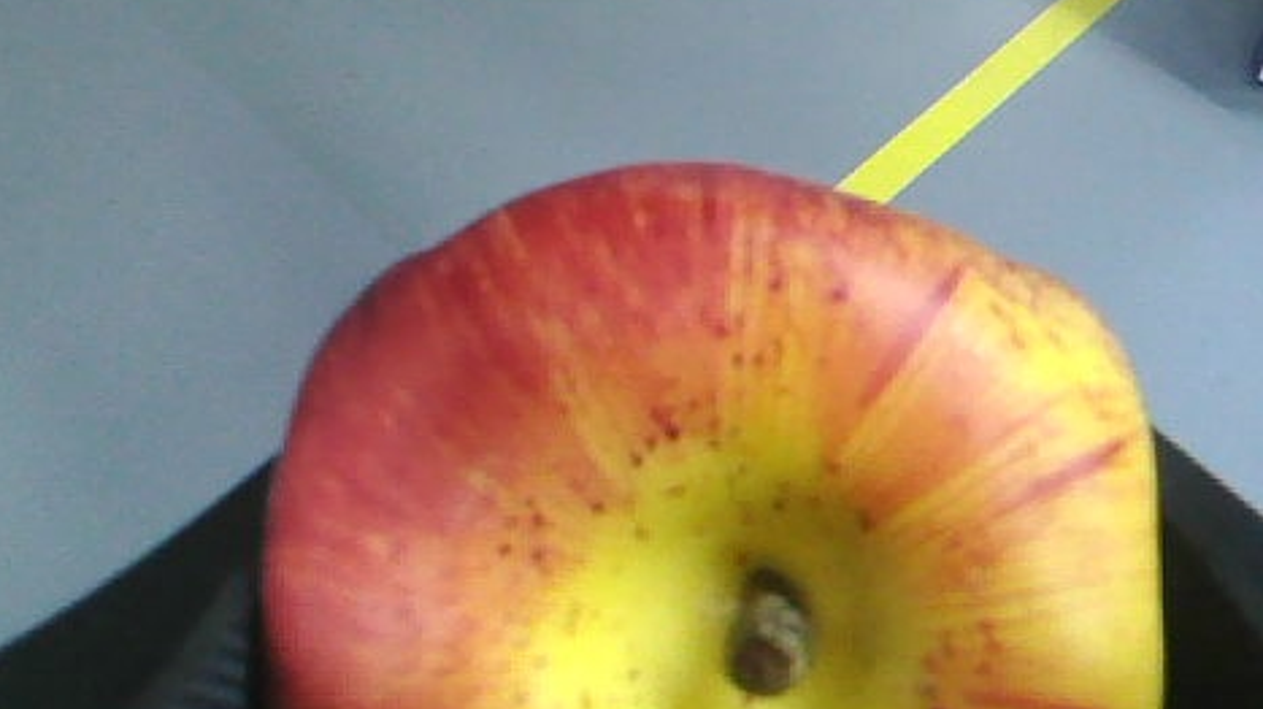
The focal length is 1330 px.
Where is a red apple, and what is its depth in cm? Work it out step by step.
Position in the image: (707, 518)
Endpoints: (269, 515), (1158, 515)
Span in the image = 1158 - 269 = 889 px
Real span: about 6.3 cm
Distance = focal length * real span / span in the image = 1330 * 6.3 / 889 = 9.4 cm
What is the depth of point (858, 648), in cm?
9.5
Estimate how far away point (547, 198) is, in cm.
10.5
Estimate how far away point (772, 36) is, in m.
1.60
